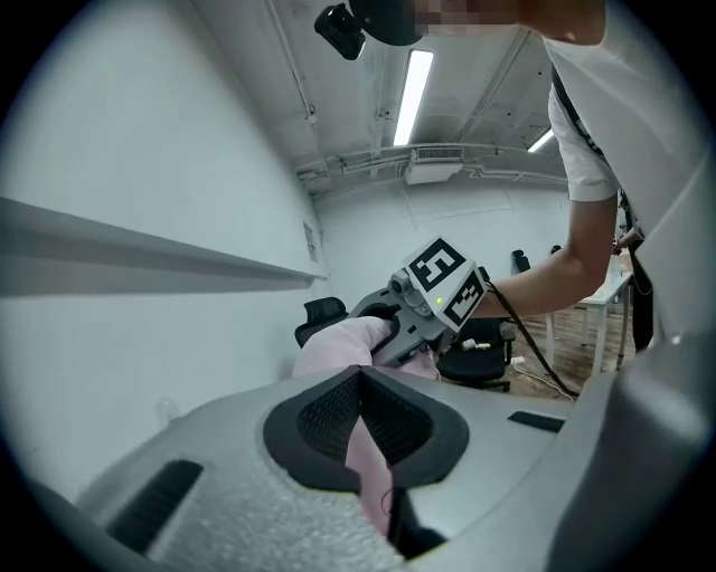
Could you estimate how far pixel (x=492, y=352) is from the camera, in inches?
It's about 44.0 inches away.

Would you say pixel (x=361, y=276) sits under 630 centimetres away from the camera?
yes

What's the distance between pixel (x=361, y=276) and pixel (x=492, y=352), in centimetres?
About 215.5 centimetres.

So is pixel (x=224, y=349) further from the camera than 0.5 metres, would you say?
yes

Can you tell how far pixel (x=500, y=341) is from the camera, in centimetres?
I'd estimate 115.9 centimetres.

